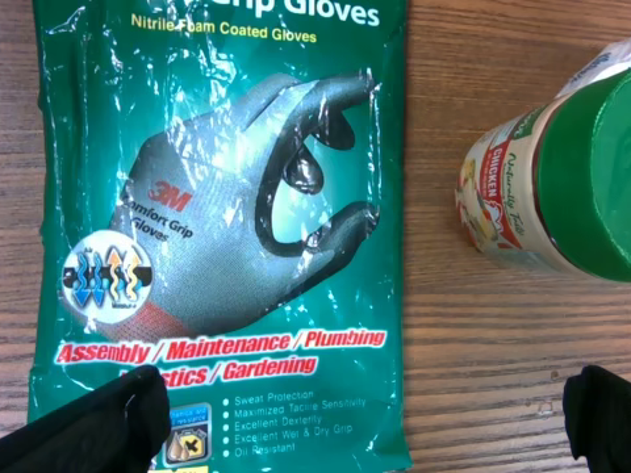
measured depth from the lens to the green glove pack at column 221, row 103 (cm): 15.5
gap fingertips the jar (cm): 8.6
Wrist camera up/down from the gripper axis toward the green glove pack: up
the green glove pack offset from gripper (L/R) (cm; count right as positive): -5.4
